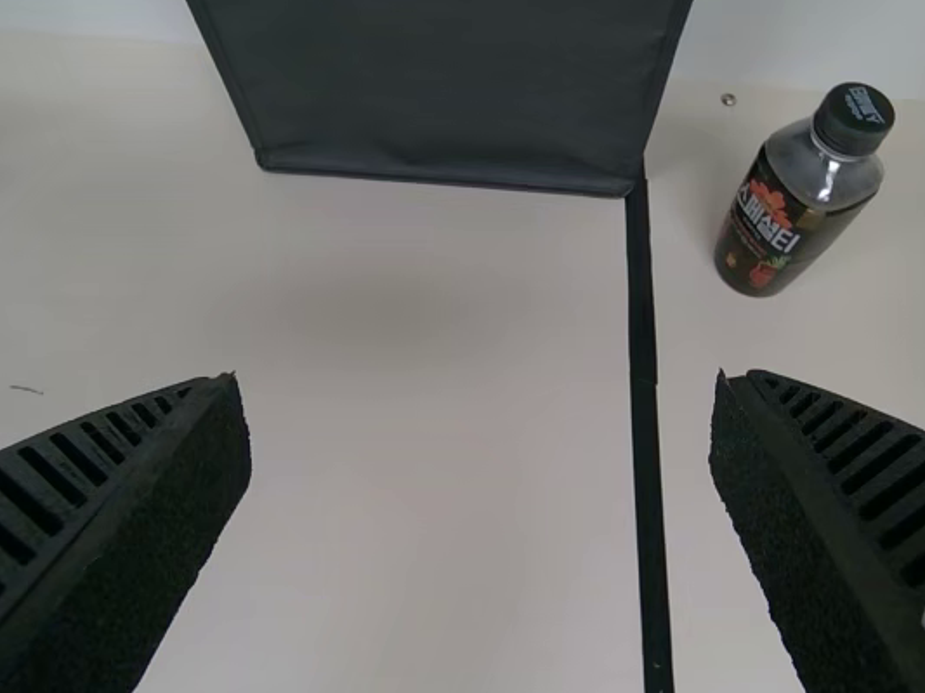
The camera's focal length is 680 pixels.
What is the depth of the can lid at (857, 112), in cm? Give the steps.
Actual span ≈ 3.9 cm
Edges: (833, 150), (873, 89)
Span in the image = √((873 − 833)² + (150 − 89)²) = 73 px
Distance from the camera = focal length × actual span ÷ span in the image = 680 × 3.9 ÷ 73 = 36.3 cm
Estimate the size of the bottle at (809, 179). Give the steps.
Actual span ≈ 16.2 cm
Edges: (722, 275), (884, 98)
Span in the image = √((884 − 722)² + (275 − 98)²) = 240 px
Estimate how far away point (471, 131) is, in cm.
48.5
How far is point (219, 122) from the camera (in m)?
0.542
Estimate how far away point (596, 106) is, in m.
0.460
